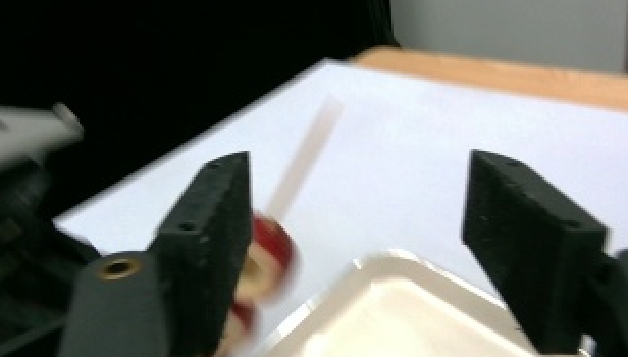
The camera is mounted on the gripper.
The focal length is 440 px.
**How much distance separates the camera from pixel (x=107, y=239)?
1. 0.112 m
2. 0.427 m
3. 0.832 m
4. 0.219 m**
2

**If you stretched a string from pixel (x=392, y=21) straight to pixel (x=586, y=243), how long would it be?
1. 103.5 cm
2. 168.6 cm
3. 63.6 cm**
2

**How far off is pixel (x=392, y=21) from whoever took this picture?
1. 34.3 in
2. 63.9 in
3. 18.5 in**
2

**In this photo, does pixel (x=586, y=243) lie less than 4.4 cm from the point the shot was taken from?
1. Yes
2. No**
2

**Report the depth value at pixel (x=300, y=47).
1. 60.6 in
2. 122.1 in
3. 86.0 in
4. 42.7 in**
1

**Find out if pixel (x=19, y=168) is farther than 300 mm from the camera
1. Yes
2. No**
2

